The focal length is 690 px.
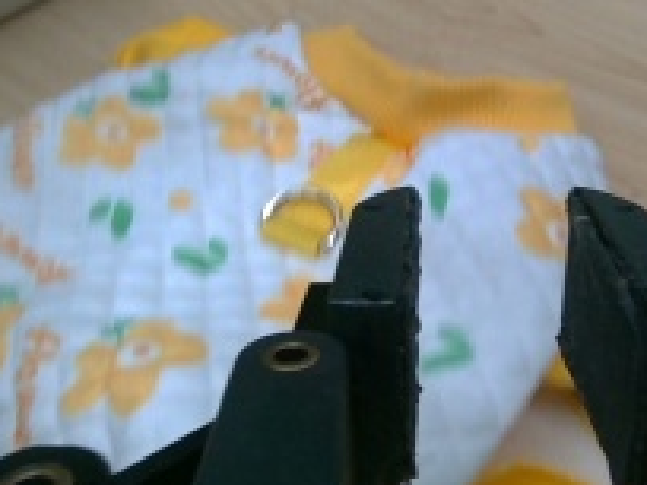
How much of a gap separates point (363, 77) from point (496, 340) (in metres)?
0.122

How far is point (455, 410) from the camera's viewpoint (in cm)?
15.7

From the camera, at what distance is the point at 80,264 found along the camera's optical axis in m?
0.214

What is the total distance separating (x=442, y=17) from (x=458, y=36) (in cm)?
1.6

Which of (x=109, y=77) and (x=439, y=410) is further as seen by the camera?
(x=109, y=77)

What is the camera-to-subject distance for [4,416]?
190mm

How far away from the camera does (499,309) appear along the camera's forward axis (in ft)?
0.549

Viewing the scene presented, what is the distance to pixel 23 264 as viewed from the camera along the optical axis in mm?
213

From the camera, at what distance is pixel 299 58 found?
258mm

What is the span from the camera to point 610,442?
0.267ft

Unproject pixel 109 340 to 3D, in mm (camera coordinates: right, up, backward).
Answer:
(-57, -26, -200)

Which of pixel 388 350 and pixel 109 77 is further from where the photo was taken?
pixel 109 77

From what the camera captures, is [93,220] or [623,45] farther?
[623,45]

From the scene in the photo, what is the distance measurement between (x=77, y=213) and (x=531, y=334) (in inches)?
5.54

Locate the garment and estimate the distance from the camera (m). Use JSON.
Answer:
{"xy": [84, 239], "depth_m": 0.218}

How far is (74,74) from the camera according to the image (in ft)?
0.979

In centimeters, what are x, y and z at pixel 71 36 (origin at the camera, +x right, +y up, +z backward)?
(-10.8, 9.0, -31.5)
